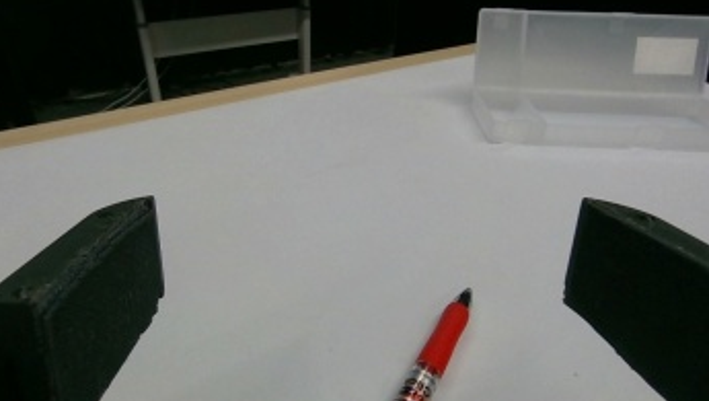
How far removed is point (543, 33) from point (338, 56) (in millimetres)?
2396

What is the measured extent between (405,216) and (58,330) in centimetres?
24.3

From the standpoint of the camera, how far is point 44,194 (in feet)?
0.967

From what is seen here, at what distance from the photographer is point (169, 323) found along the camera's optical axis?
212 mm

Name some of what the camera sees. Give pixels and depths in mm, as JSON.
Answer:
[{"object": "white label", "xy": [662, 54], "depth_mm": 421}]

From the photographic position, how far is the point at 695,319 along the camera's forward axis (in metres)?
0.073

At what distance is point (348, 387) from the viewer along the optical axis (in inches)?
7.52

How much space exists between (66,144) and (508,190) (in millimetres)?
351

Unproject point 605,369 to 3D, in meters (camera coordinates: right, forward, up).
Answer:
(0.110, 0.205, -0.074)

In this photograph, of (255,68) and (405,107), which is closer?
(405,107)

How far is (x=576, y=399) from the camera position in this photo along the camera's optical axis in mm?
192

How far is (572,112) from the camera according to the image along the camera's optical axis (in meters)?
0.446

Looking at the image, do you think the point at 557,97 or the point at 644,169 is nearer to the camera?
the point at 644,169

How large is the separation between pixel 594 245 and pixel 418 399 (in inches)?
4.45

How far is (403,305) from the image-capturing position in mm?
230

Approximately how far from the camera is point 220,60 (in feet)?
8.179

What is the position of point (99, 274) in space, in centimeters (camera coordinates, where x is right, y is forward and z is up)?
(-4.0, 6.8, -1.2)

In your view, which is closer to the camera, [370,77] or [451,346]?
[451,346]
